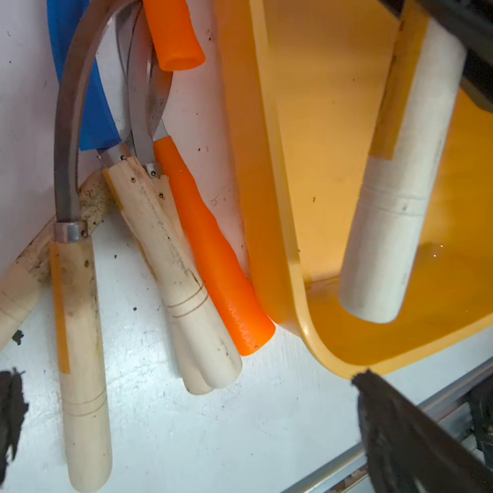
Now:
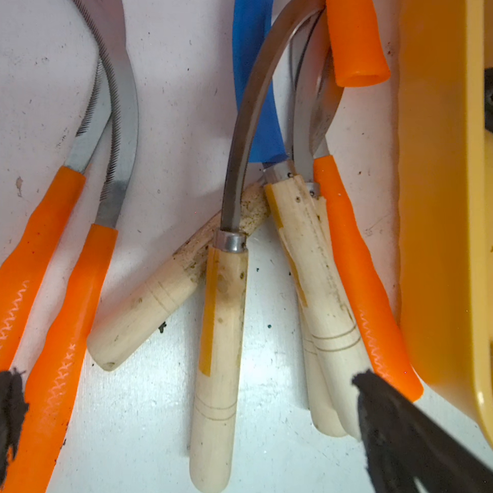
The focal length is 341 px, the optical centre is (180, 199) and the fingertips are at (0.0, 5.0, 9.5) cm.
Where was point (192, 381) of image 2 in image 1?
[59, 384]
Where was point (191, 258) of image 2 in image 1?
[36, 258]
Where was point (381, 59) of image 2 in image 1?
[195, 42]
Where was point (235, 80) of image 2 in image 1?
[56, 69]
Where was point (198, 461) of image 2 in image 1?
[74, 463]
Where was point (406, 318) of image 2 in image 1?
[253, 272]
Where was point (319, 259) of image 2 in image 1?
[160, 233]
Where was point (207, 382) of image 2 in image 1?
[69, 380]
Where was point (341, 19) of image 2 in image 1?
[155, 5]
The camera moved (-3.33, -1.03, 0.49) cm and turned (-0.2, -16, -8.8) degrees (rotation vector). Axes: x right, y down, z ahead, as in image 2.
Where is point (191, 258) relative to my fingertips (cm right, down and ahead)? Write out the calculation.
Match in image 1: (36, 258)
Lens distortion: small
With the camera's turn undone = (36, 258) rotated by (0.2, 16, 8.8) degrees = (132, 238)
Parallax in x = 132 - 191 = -59 px
Pixels from centre = 132 - 180 = -48 px
Depth = (focal length * move right - pixels from centre * move ahead) / parallax = (341 * (-3.33) - (-48) * 0.49) / (-59) = (-1135.53 - (-23.52)) / (-59) = -1112.01 / (-59) = 18.8 cm
Right of the camera: about 0.6 cm
Down from the camera: about 3.1 cm
From the fingertips = (right, down, depth) - fingertips = (0.6, 3.1, 18.8) - (0.0, 5.0, 9.5) = (0.6, -1.9, 9.3) cm
Would the fingertips close on that exact spot? no
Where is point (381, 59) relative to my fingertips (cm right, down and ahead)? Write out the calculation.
Match in image 1: (195, 42)
Lens distortion: small
With the camera's turn undone = (195, 42) rotated by (0.2, 16, 8.8) degrees = (320, 42)
Parallax in x = 320 - 381 = -61 px
Pixels from centre = 320 - 180 = 140 px
Depth = (focal length * move right - pixels from centre * move ahead) / parallax = (341 * (-3.33) - 140 * 0.49) / (-61) = (-1135.53 - 68.6) / (-61) = -1204.13 / (-61) = 19.7 cm
Right of the camera: about 11.6 cm
Down from the camera: about -7.6 cm
From the fingertips = (right, down, depth) - fingertips = (11.6, -7.6, 19.7) - (0.0, 5.0, 9.5) = (11.6, -12.6, 10.2) cm
Would the fingertips close on that exact spot? no
